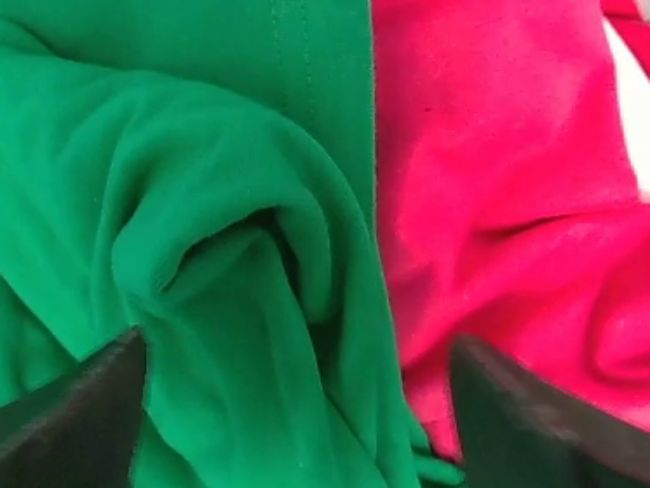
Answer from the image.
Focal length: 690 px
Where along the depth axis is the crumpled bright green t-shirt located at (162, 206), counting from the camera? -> 12.2 cm
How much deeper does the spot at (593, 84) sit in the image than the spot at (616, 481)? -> 10.0 cm
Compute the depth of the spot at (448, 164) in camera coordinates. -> 16.3 cm
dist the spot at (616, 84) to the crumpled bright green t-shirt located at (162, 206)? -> 11.9 cm
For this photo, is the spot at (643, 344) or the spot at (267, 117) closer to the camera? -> the spot at (267, 117)
